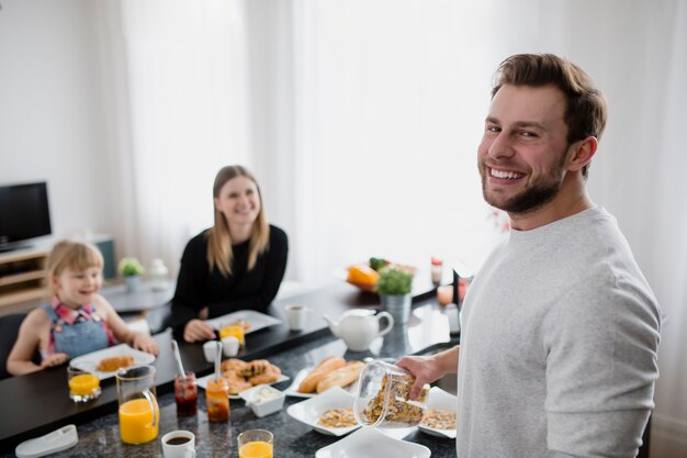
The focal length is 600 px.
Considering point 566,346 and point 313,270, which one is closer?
point 566,346

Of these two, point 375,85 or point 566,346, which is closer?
point 566,346

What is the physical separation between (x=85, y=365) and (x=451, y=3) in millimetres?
2727

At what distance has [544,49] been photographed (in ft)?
10.00

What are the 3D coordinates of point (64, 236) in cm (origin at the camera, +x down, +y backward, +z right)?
(7, -558, -258)

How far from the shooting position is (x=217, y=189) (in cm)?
270

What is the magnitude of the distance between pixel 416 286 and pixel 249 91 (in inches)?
100

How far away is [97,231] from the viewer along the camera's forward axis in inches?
232

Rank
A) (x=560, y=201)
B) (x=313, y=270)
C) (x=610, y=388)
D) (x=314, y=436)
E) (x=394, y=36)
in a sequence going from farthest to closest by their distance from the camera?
(x=313, y=270)
(x=394, y=36)
(x=314, y=436)
(x=560, y=201)
(x=610, y=388)

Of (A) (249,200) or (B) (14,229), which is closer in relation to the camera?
(A) (249,200)

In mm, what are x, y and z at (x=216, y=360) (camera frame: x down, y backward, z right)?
(360, -1653, -347)

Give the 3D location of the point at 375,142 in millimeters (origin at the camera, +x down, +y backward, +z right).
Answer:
(-574, -4004, 214)

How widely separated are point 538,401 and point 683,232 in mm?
2142

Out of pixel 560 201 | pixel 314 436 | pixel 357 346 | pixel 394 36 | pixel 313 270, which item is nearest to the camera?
pixel 560 201

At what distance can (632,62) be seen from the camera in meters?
2.84

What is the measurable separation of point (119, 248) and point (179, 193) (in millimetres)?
1109

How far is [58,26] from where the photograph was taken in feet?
17.9

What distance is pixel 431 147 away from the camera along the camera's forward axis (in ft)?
12.1

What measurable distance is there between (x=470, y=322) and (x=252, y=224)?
5.66 ft

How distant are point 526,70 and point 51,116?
5316mm

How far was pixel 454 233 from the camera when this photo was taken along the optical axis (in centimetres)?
362

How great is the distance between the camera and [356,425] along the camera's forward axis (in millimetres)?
1522

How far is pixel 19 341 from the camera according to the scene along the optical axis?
2.19 metres
